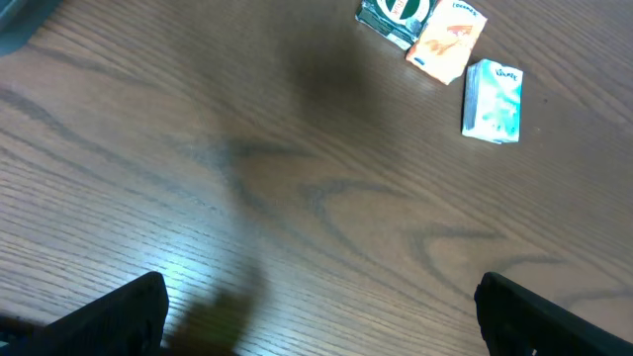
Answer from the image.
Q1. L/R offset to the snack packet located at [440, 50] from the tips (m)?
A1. right by 0.115 meters

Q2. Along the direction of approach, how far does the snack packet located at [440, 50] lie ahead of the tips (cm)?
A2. about 25.3 centimeters

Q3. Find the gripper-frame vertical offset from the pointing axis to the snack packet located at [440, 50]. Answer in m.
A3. up by 0.048 meters

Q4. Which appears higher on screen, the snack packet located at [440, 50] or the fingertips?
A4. the snack packet located at [440, 50]

